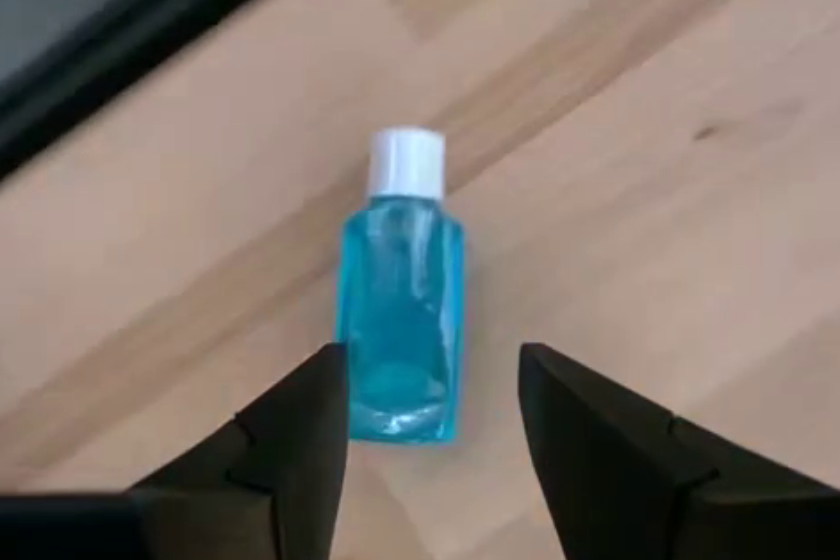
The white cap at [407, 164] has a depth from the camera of 0.17 m.
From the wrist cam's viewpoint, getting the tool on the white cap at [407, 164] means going up.
